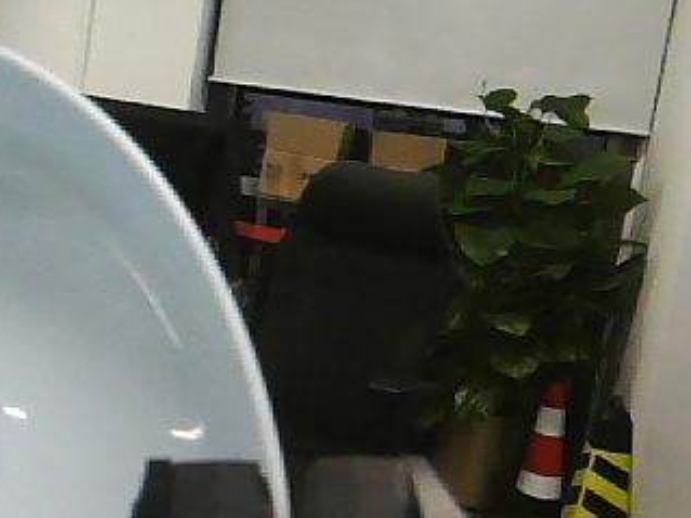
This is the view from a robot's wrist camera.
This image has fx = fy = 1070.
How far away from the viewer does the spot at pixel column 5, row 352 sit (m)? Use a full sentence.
The range from the camera to the spot at pixel column 5, row 352 is 0.157 metres.

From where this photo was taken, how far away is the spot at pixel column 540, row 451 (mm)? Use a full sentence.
The distance from the camera to the spot at pixel column 540, row 451 is 3254 millimetres.

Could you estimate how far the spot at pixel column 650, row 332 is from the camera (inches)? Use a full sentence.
The spot at pixel column 650, row 332 lies at roughly 116.9 inches from the camera.

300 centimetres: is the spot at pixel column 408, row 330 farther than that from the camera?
No.

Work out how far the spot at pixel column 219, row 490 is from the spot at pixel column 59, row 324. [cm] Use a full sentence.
The actual distance between the spot at pixel column 219, row 490 and the spot at pixel column 59, row 324 is close to 6.4 centimetres.

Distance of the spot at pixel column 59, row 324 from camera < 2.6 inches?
No.

